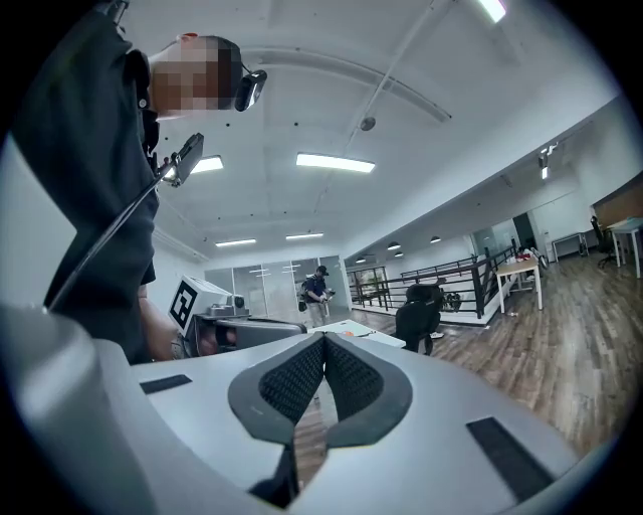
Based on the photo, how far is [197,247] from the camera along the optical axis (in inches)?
161.45

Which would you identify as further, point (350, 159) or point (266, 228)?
point (266, 228)

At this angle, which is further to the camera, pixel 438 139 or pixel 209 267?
pixel 209 267

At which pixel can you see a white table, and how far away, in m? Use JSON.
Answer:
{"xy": [355, 329], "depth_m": 1.257}

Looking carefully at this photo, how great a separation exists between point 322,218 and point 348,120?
3.435 m

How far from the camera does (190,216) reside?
3.332 meters

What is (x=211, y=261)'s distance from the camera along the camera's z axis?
4.553 meters

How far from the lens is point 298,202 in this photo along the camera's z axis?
4.039 meters

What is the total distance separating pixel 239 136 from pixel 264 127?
43.2 centimetres

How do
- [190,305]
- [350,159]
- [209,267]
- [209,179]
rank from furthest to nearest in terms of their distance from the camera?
[209,267] > [209,179] > [350,159] > [190,305]

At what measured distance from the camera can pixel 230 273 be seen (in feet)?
15.290

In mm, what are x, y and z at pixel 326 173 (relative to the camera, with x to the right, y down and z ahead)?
(22, -1852, 3103)

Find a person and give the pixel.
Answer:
(317, 286)

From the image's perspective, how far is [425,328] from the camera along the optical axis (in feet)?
3.579

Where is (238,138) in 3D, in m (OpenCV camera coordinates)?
(-1.378, -1.898, 1.857)

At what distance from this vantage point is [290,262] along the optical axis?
5.252 metres

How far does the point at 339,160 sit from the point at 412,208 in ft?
6.284

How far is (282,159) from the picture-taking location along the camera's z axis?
2532 mm

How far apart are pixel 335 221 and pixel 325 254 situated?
4.208ft
